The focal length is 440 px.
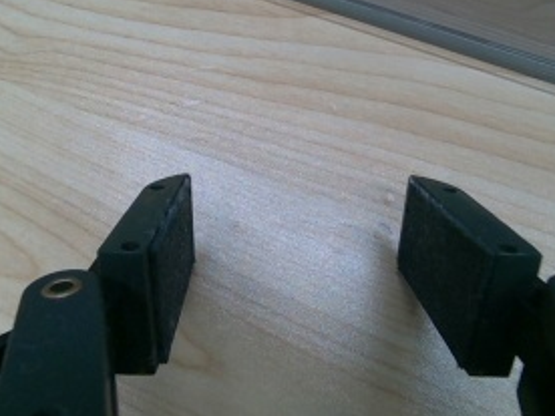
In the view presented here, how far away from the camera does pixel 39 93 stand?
131 millimetres

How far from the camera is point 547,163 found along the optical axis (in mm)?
124

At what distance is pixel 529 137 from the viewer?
12.8cm

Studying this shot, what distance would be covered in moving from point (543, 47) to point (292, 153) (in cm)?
9.3

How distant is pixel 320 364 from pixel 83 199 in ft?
0.239

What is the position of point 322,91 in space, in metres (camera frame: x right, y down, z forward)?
(0.014, -0.036, 0.134)

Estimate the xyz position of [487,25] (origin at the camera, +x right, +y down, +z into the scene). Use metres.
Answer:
(0.071, -0.062, 0.147)

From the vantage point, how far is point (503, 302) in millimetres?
64

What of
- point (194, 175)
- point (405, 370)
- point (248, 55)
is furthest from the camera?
point (248, 55)

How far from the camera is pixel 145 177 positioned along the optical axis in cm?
11.8

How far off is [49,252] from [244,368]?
5.6 centimetres

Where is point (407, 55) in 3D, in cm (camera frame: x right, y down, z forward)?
(4.2, -5.0, 14.2)

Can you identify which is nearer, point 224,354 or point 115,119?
point 224,354

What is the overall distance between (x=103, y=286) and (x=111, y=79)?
0.290 feet

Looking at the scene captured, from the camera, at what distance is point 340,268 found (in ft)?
0.353

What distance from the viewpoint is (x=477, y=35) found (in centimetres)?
14.5

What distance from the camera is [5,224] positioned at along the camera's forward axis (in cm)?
11.0

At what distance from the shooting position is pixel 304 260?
0.108 m

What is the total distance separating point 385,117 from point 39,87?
0.106 metres

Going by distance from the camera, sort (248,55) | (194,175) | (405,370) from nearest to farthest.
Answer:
(405,370) → (194,175) → (248,55)

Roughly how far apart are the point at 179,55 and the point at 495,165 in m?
0.101

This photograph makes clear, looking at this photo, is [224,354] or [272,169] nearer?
[224,354]

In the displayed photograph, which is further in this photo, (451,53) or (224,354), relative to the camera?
(451,53)
